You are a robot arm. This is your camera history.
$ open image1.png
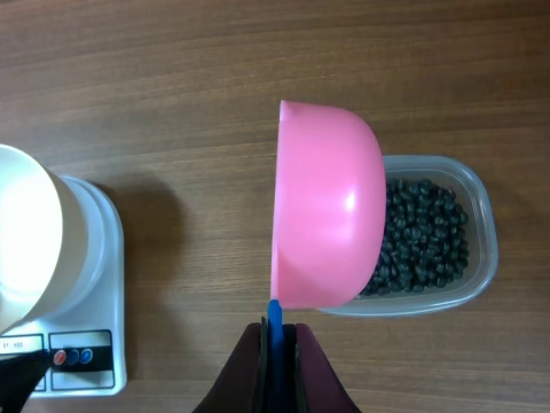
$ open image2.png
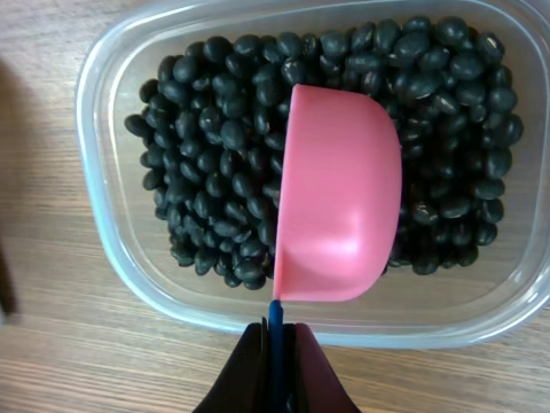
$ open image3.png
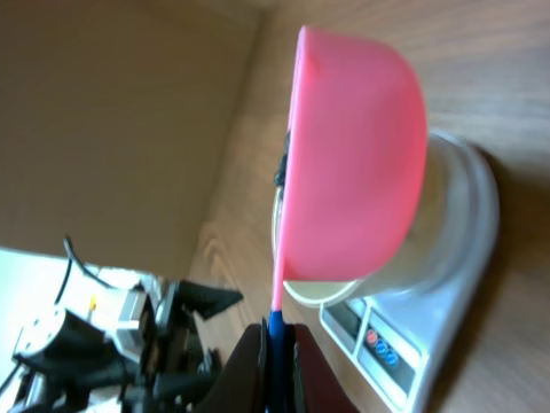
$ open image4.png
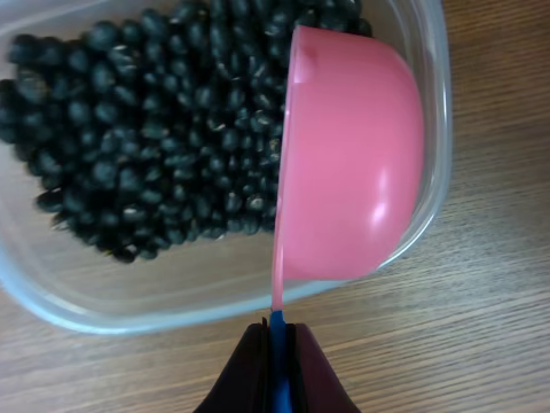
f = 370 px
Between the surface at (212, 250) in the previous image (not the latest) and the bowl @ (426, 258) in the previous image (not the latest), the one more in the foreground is the bowl @ (426, 258) in the previous image (not the latest).
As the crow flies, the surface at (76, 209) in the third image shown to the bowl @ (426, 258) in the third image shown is 93.3 cm.
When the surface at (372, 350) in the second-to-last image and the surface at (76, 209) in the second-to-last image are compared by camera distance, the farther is the surface at (76, 209) in the second-to-last image.
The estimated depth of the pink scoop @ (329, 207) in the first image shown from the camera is 9.0 cm.
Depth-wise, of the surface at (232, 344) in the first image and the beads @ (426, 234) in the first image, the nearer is the beads @ (426, 234) in the first image.
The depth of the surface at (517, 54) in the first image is 36.9 cm.
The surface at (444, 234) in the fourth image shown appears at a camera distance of 22.5 cm.
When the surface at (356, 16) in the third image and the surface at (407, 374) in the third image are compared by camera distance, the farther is the surface at (356, 16) in the third image.
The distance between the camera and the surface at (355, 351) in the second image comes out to 21.6 cm.
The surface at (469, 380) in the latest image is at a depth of 27.5 cm.
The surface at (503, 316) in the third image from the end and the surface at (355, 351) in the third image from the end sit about 11.7 cm from each other.
